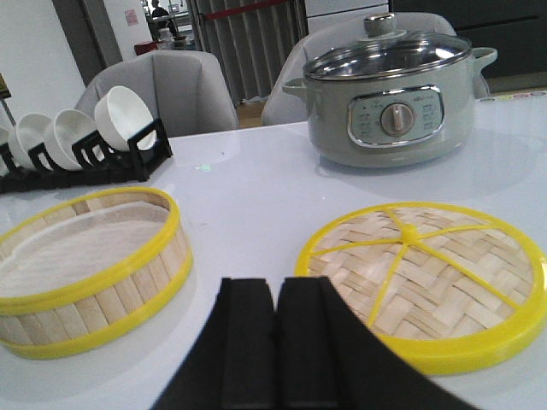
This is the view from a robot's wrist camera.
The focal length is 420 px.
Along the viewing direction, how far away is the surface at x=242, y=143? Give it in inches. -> 32.6 in
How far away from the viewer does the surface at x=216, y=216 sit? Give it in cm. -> 58.1 cm
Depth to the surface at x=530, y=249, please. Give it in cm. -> 36.8 cm
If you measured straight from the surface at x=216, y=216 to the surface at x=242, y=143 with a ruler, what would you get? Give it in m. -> 0.280 m
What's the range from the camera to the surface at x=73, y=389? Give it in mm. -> 357 mm
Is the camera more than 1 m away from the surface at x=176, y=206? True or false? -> false
